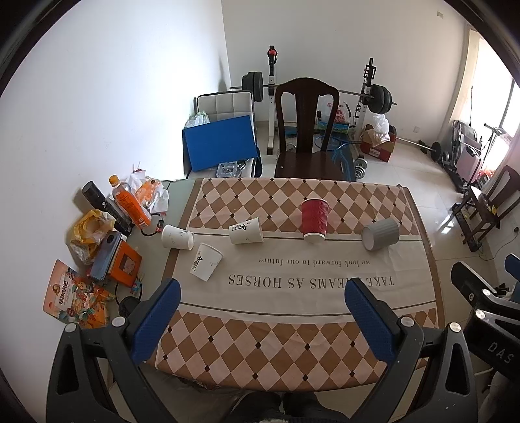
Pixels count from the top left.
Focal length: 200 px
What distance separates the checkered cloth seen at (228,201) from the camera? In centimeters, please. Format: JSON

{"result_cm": 68.9}

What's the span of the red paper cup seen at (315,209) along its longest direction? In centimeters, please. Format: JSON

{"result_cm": 12.6}

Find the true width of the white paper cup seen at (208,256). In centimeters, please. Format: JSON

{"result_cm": 6.0}

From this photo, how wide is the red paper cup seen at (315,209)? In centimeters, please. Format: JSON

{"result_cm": 7.4}

